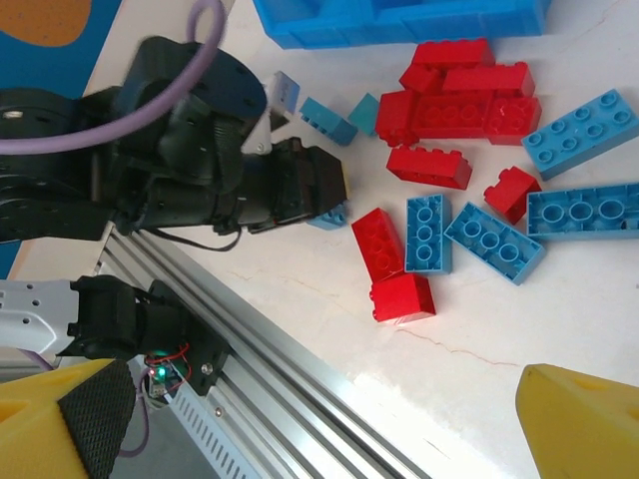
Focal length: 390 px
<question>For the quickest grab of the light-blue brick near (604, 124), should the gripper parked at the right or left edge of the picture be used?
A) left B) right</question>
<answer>B) right</answer>
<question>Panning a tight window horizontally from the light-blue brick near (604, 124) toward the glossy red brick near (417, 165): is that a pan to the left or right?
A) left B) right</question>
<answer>A) left</answer>
